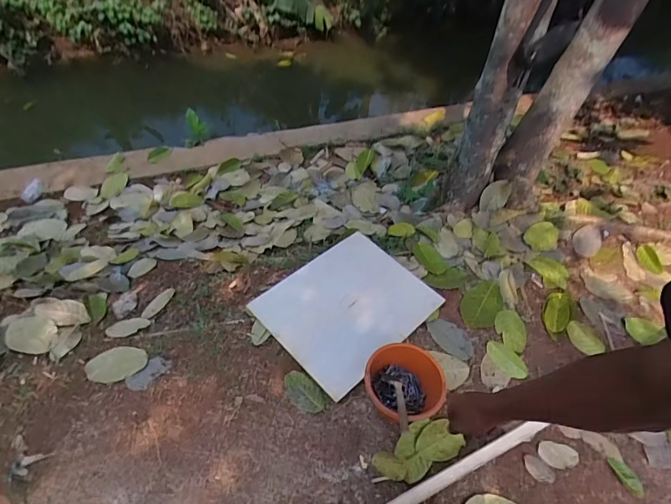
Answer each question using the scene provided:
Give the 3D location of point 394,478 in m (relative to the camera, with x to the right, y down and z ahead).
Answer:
(0.175, 0.672, 1.263)

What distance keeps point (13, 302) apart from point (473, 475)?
1.86 meters

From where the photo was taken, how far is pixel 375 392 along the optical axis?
1.34 meters

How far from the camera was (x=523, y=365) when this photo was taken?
5.066ft

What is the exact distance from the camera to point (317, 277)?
169.0 centimetres

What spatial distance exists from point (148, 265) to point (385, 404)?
4.051ft

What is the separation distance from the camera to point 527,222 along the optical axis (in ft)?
6.82

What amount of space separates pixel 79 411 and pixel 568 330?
1754 mm

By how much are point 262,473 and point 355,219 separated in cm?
129.8

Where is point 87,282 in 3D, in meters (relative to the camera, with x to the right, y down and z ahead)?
(-1.059, 0.129, 1.817)

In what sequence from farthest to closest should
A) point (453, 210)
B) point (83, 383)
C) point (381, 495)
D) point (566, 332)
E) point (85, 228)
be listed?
point (85, 228) > point (453, 210) > point (566, 332) > point (83, 383) > point (381, 495)

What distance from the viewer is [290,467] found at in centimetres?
126.8

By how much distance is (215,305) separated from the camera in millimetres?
1657

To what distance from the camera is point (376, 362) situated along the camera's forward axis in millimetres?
1384

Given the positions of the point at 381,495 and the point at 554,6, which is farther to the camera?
the point at 554,6

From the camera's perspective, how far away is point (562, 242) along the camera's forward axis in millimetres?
2031

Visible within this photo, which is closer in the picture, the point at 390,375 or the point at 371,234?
the point at 390,375

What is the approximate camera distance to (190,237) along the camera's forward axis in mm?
2224

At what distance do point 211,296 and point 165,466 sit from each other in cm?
65.3

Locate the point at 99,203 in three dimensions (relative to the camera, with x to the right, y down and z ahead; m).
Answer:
(-1.370, -0.283, 2.465)

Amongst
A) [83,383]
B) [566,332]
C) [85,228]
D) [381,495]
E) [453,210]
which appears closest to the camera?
[381,495]

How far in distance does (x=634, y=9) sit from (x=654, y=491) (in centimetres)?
157.2
